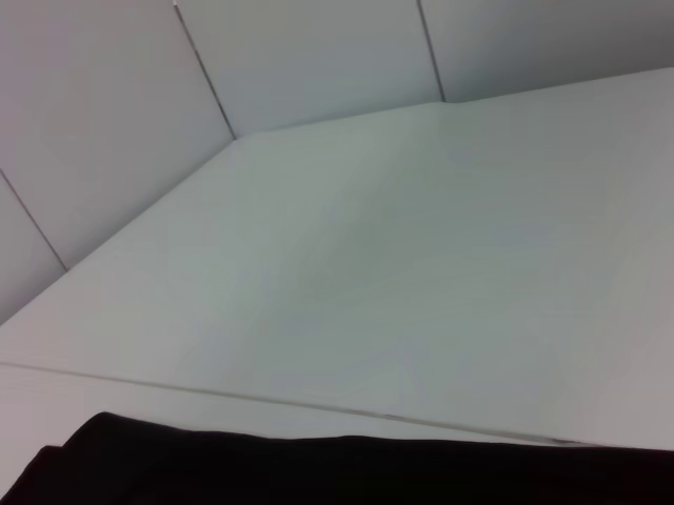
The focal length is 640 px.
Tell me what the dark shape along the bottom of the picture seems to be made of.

It is too dark to be sure, but its soft, uneven edge suggests it may be fabric.

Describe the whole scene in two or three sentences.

A smooth, plain white or pale grey surface fills most of the view, with light grey panels separated by thin dark seams above it. A thin line runs across the lower part of the pale surface. Along the bottom edge is a very dark, nearly black shape with an uneven outline.

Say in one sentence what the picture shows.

The picture shows a blank pale surface with grey panels above it and a dark, almost black shape along the bottom.

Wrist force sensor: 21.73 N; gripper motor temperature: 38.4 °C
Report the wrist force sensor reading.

The wrist force sensor reads 21.73 N.

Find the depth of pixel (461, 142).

Somewhere near 784 millimetres.

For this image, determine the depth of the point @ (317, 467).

It's 411 millimetres away.

